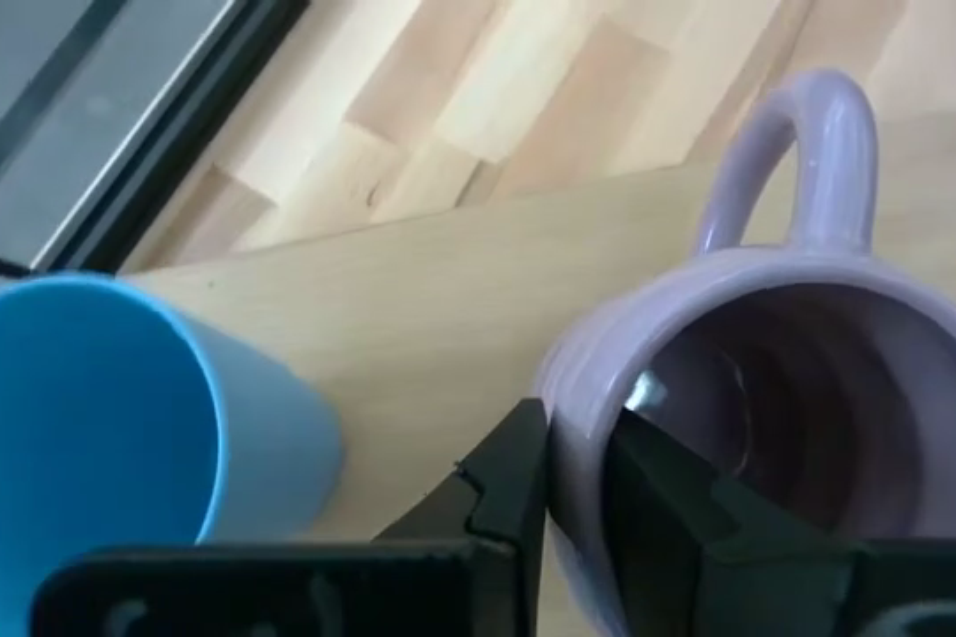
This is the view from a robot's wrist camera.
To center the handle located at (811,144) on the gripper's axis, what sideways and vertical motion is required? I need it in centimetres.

4.5 cm to the right, 5.1 cm up

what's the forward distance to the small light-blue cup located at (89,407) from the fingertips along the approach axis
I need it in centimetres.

4.4 cm

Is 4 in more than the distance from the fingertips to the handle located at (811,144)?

yes

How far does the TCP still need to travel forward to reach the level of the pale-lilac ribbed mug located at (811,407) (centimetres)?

3.0 cm

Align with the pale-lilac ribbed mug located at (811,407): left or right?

right

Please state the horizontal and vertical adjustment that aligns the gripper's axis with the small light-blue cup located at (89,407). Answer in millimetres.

130 mm to the left, 21 mm down

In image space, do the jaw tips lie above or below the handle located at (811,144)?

below

